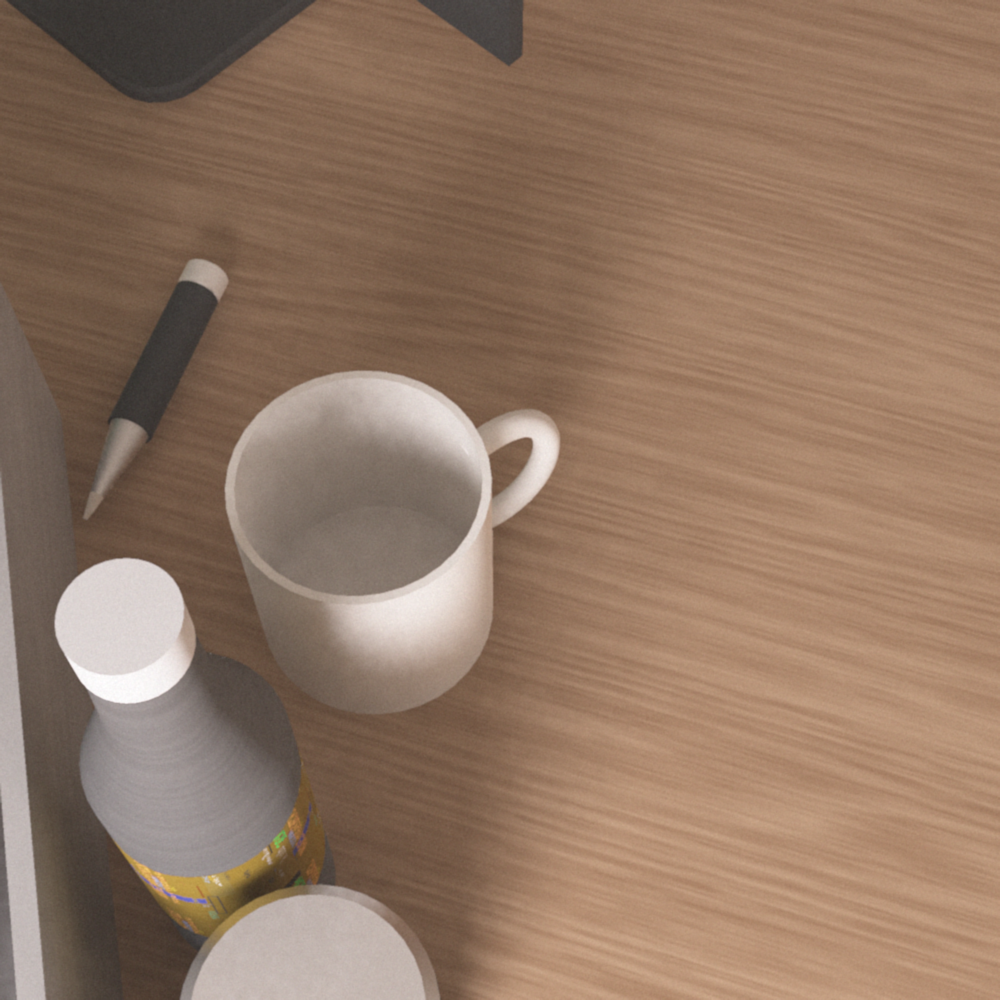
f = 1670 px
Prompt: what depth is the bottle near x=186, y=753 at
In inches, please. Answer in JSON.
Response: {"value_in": 17.0}

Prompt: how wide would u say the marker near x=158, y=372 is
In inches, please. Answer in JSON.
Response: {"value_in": 0.7}

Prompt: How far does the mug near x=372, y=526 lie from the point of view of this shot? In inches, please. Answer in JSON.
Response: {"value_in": 25.9}

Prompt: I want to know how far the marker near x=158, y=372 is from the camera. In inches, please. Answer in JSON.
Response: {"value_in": 26.5}

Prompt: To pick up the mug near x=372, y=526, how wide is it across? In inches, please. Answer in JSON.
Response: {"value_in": 4.0}

